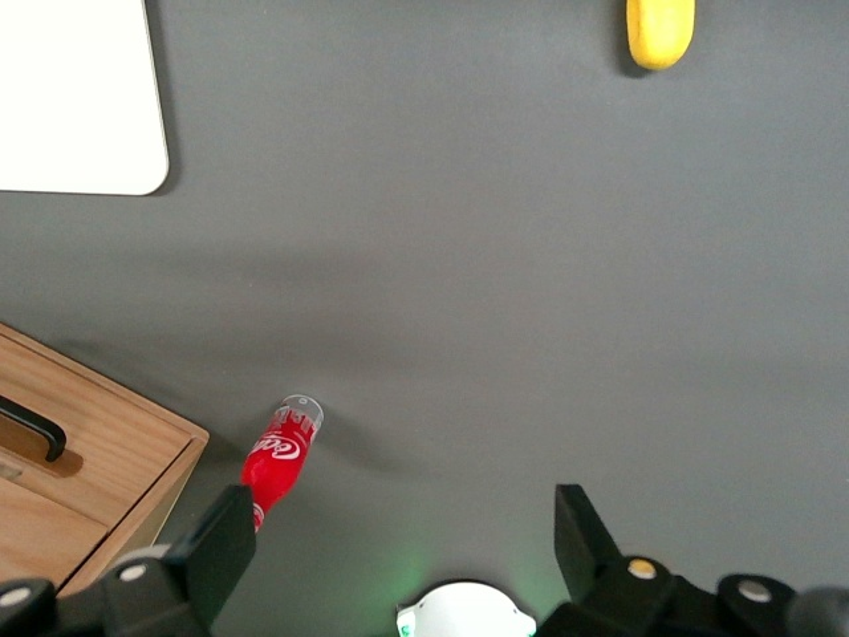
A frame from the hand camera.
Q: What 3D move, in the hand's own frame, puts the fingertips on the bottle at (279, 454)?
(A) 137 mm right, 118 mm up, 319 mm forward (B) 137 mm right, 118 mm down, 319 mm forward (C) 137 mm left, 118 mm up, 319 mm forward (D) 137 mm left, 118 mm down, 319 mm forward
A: D
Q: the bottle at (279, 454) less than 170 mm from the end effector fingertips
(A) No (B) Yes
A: A
